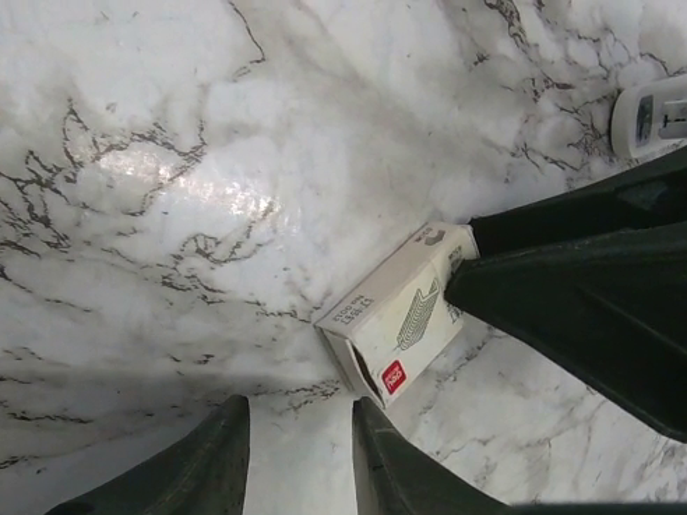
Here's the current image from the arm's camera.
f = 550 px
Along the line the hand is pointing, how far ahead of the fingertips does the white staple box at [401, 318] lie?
The gripper's remaining advance to be level with the white staple box at [401, 318] is 2.7 cm.
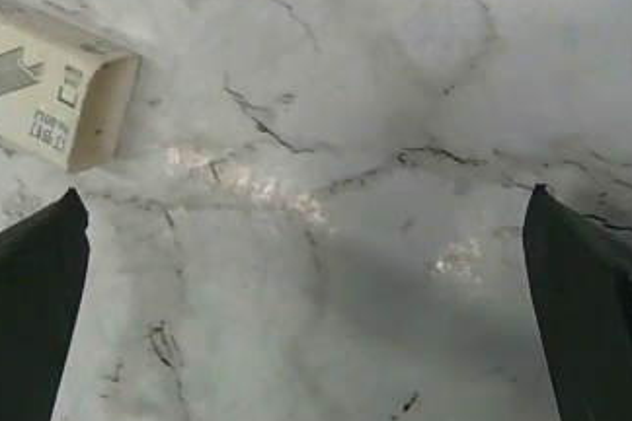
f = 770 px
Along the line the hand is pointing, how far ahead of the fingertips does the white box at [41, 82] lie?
The gripper's remaining advance to be level with the white box at [41, 82] is 5.5 cm.
